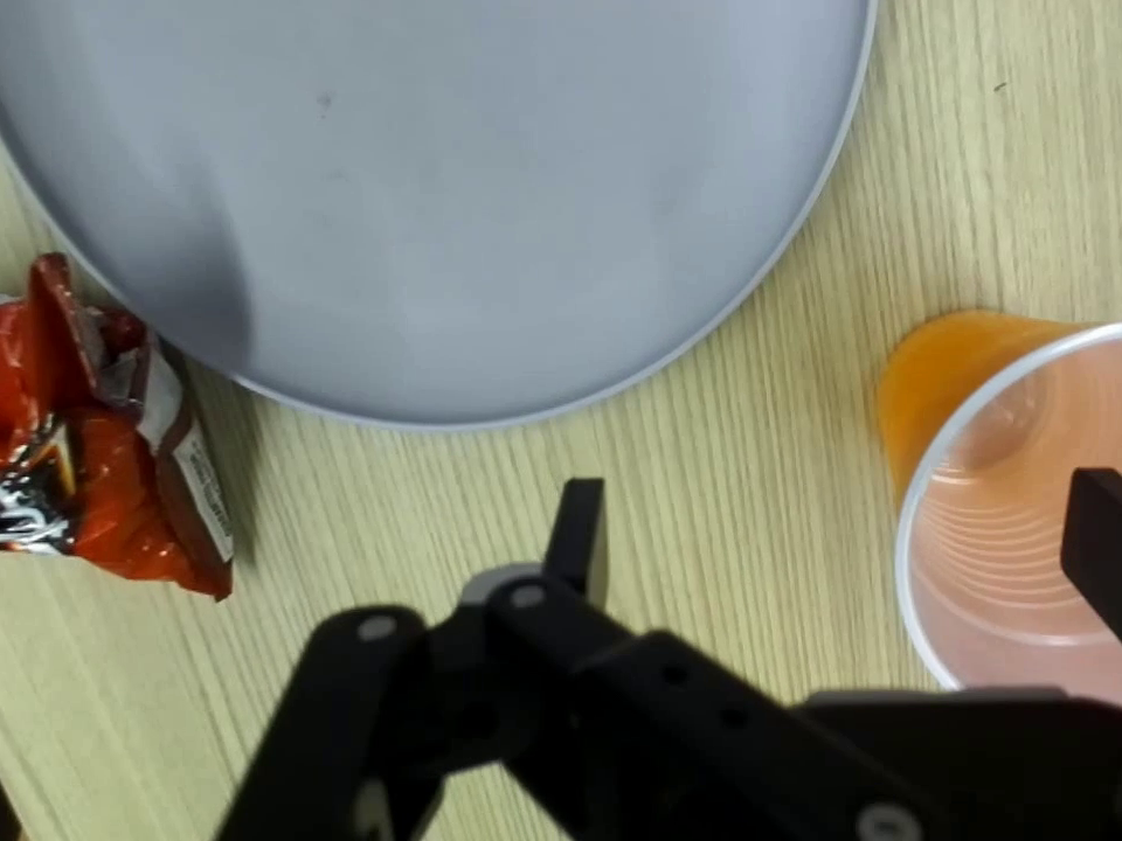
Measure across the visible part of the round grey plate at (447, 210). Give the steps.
Real size: about 23.3 cm
Edge pixels: (48, 214), (805, 214)
Size in pixels = 805 - 48 = 757 px
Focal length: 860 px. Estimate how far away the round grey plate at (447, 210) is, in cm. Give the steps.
Distance = focal length * real size / size in pixels = 860 * 23.3 / 757 = 26.5 cm
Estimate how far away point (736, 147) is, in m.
0.260
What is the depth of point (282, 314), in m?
0.278
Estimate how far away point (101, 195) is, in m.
0.270
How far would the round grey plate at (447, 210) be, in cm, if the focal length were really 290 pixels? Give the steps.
Distance = focal length * real size / size in pixels = 290 * 23.3 / 757 = 8.9 cm
